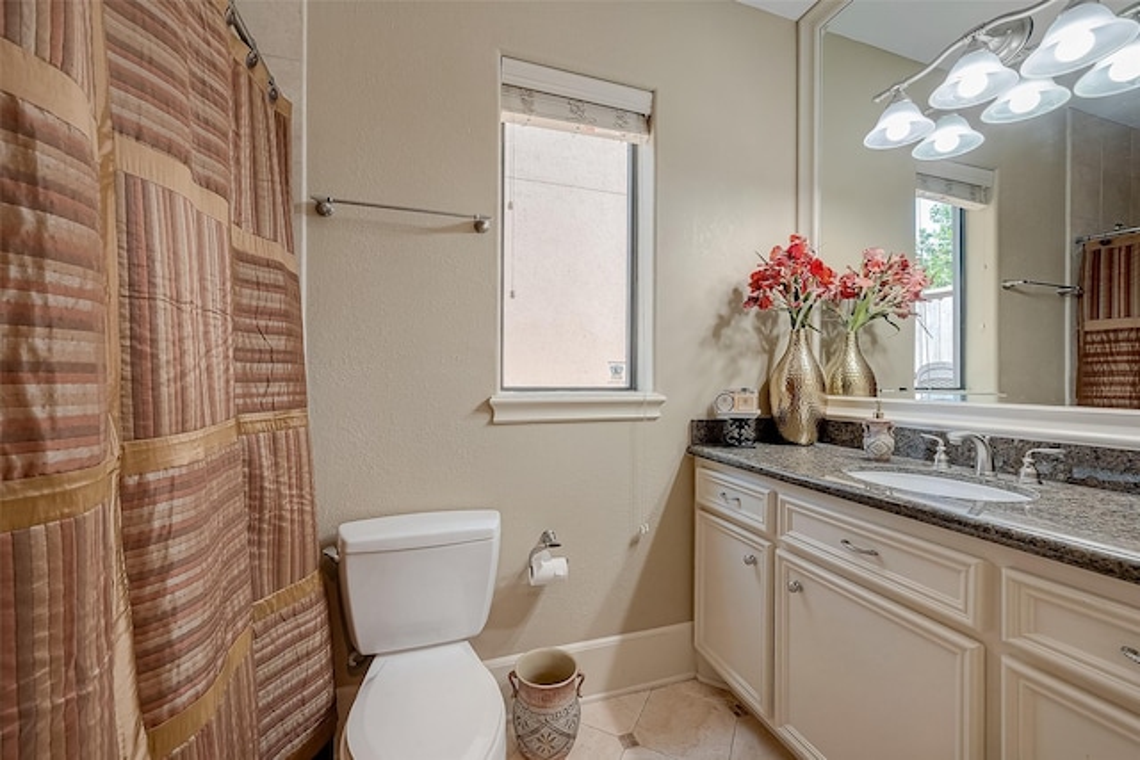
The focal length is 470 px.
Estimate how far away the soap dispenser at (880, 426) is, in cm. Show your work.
Edges: (879, 399), (879, 461)
Actual size ≈ 20.3 cm
Size in the image = 461 − 399 = 62 px
Depth = focal length × actual size / size in the image = 470 × 20.3 / 62 = 153.9 cm
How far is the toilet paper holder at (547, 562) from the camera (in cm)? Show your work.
Edges: (548, 529), (548, 584)
Actual size ≈ 17.9 cm
Size in the image = 584 − 529 = 55 px
Depth = focal length × actual size / size in the image = 470 × 17.9 / 55 = 153.0 cm
